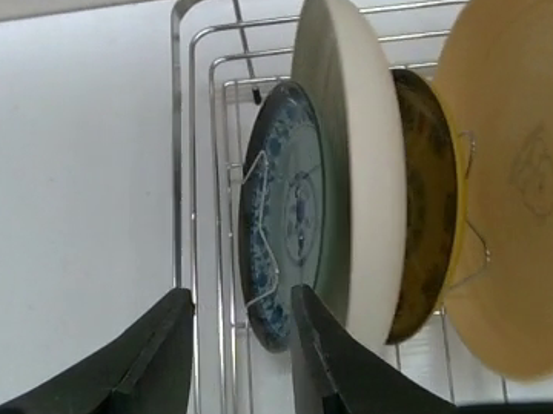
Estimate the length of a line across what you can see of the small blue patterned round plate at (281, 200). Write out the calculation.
True span ≈ 15.5 cm
Edge pixels: (281, 83), (281, 350)
Span in the image = 350 − 83 = 267 px
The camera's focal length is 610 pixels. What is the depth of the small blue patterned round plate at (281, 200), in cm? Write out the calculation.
Distance from the camera = focal length × true span ÷ span in the image = 610 × 15.5 ÷ 267 = 35.4 cm
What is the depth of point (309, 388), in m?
0.091
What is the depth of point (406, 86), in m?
0.314
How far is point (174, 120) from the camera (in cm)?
33.6
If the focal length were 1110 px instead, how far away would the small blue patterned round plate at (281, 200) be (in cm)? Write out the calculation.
Distance from the camera = focal length × true span ÷ span in the image = 1110 × 15.5 ÷ 267 = 64.4 cm
